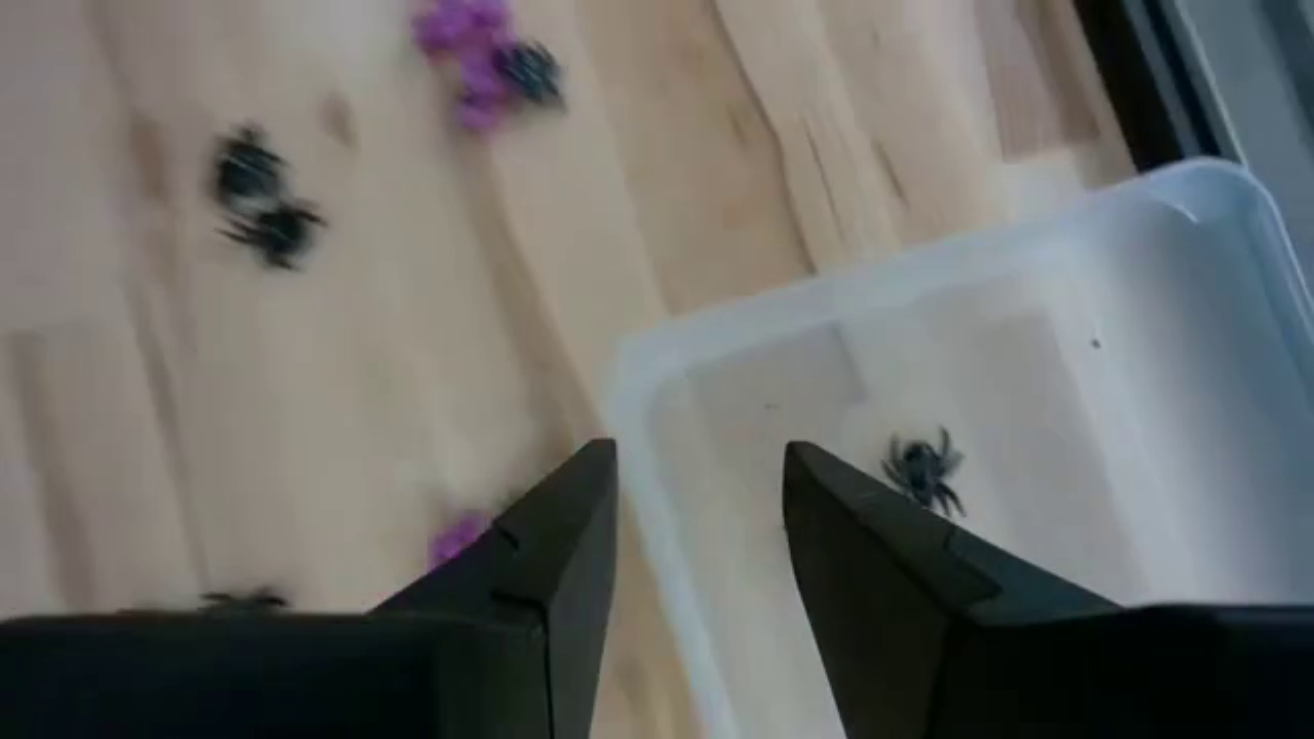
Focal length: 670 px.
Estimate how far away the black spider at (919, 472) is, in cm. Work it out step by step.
Real size ~ 2.3 cm
Opposite edges: (886, 474), (954, 471)
Size in the image = sqrt((954 - 886)**2 + (474 - 471)**2) = 68 px
Distance = focal length * real size / size in the image = 670 * 2.3 / 68 = 22.7 cm
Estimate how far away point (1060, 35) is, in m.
0.250
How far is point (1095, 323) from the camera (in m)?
0.236
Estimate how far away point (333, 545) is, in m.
0.220
